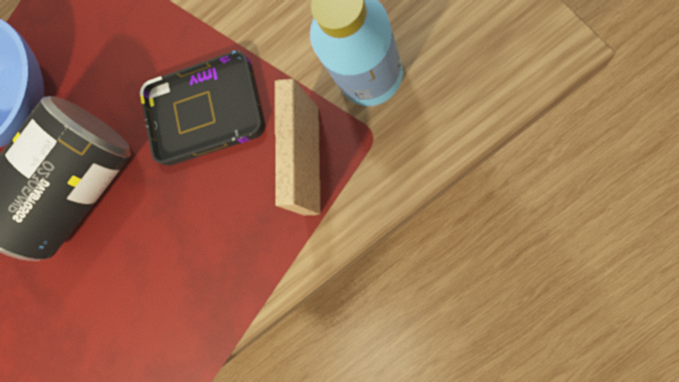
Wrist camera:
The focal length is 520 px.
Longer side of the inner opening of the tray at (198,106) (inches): 3.6
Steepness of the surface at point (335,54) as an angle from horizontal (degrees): 61
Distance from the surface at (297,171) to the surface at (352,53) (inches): 3.3
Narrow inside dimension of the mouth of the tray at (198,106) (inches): 2.7
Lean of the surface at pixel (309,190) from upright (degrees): 0
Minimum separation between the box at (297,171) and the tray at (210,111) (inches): 1.2
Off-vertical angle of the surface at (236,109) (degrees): 90
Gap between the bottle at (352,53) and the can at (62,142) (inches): 6.7
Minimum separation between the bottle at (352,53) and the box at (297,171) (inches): 0.9
